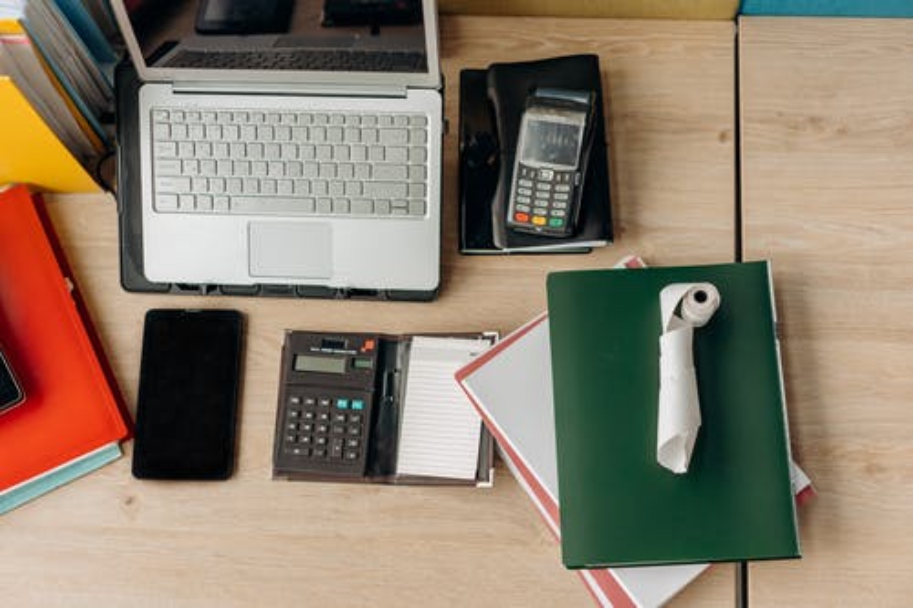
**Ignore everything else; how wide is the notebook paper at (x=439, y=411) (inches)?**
Roughly 2.9 in

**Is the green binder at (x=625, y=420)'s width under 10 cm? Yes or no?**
No

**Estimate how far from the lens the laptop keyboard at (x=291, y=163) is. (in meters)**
Roughly 1.401 m

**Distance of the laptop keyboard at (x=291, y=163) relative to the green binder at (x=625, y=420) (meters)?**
Roughly 0.437 m

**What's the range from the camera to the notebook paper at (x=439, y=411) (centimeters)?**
Roughly 139.0 cm

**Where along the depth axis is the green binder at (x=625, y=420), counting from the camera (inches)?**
Roughly 51.3 in

